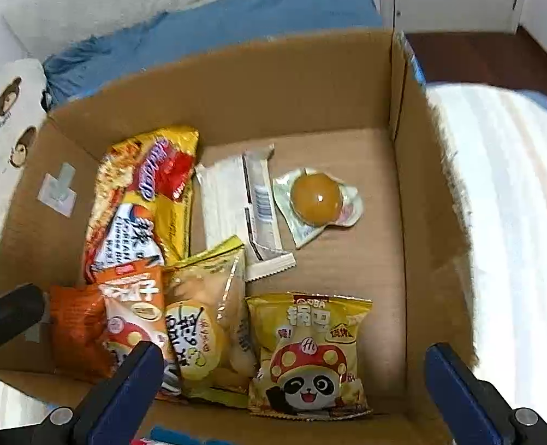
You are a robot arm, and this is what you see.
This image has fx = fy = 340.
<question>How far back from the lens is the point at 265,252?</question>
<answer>It's 25.4 cm away.</answer>
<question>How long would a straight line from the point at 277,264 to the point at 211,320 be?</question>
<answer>Just about 7.0 cm.</answer>
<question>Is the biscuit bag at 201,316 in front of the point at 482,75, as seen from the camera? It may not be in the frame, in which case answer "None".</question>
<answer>yes</answer>
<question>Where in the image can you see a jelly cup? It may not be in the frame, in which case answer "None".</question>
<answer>316,199</answer>
